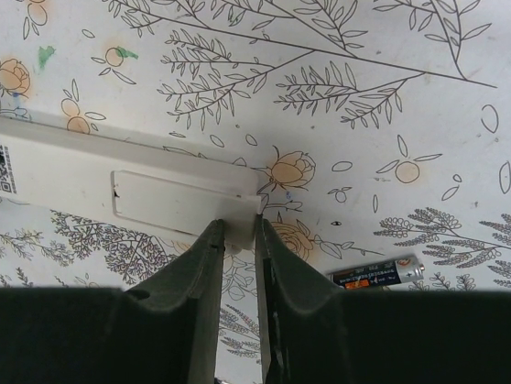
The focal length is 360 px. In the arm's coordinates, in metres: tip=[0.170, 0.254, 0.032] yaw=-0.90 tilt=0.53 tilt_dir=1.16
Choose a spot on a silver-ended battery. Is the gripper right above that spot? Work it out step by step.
Silver-ended battery: at (404, 269)
Going straight down, the gripper lands at: (239, 227)
Error right in the image: about 0.069 m
Error up in the image: about -0.018 m
Image right, in the arm's axes = (cos(yaw), sin(yaw)) = (cos(-0.90), sin(-0.90)) = (0.622, -0.783)
Image up, in the arm's axes = (-sin(yaw), cos(yaw)) = (0.783, 0.622)
Move = error right * image right + error up * image up = 0.069 * (0.622, -0.783) + (-0.018) * (0.783, 0.622) = (0.029, -0.065) m
Target = tip + move = (0.170, 0.254) + (0.029, -0.065) = (0.199, 0.189) m
Distance to move = sqrt(0.029^2 + (-0.065)^2) = 0.071 m
Lined up (within 0.02 m)? 0.071 >= 0.02, so no
